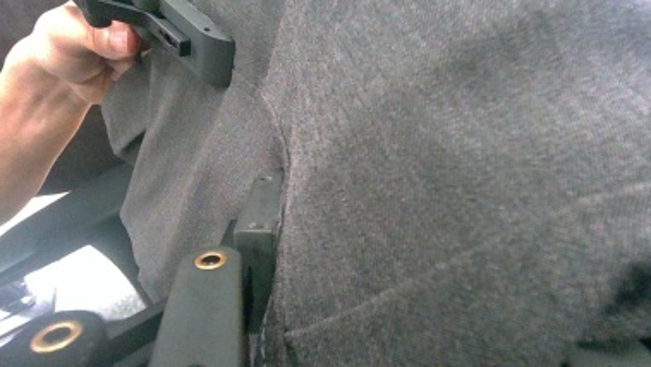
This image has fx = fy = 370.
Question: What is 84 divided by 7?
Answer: 84 divided by 7 is 12.

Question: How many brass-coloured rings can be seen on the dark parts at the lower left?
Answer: There are two brass-coloured rings.

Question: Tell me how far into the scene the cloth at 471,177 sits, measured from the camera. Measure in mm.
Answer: That's 64 mm.

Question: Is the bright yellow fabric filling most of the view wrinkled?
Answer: The fabric is grey, not yellow.

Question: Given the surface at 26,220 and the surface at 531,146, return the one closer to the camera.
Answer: The surface at 531,146, I think.

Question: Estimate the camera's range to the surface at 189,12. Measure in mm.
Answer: About 149 mm from the camera.

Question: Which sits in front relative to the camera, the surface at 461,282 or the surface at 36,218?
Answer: the surface at 461,282

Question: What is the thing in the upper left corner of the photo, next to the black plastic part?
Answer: It is a person's hand and forearm.

